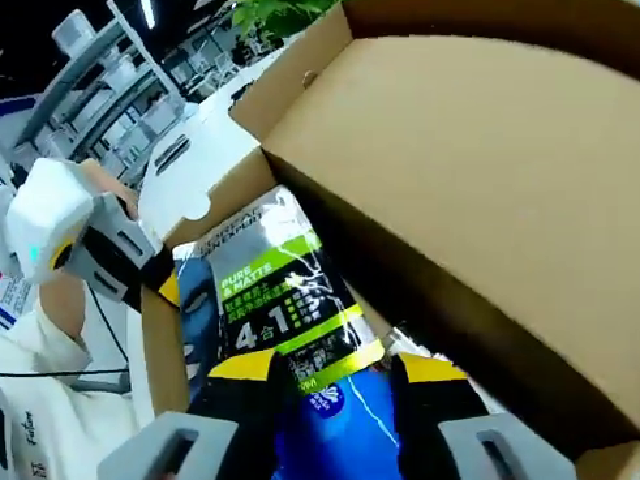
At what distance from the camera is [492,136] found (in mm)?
91

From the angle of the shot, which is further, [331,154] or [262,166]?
[262,166]

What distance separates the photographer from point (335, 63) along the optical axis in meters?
0.20

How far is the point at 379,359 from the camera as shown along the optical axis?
0.12 meters

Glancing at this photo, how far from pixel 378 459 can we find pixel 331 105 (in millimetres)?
206

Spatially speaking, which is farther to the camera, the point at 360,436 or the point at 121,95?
the point at 121,95

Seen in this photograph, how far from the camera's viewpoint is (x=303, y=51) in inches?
7.66

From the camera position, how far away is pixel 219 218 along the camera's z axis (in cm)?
22.6

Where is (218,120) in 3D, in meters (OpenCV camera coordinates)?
(-0.336, -0.387, 0.793)

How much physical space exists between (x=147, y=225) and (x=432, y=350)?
0.22 m

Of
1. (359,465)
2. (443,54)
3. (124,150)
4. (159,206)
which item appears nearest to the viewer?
(359,465)

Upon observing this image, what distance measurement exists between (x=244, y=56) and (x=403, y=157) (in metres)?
5.88

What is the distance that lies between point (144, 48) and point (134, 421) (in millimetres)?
2306

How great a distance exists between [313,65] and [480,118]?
0.538ft

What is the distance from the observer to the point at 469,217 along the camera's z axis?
3.40 inches

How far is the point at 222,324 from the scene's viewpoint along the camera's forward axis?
0.16 m

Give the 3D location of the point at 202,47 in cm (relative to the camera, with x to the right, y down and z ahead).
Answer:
(-222.3, -353.8, 382.4)

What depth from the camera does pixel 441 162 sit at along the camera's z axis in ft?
0.34

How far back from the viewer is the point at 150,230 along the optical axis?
19.4cm

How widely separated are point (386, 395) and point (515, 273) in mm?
73

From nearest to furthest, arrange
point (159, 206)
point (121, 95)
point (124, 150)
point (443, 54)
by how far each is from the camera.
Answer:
point (443, 54) → point (159, 206) → point (121, 95) → point (124, 150)

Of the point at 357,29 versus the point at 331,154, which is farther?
the point at 357,29

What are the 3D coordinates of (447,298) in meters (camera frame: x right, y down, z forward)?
(0.052, 0.024, 0.101)
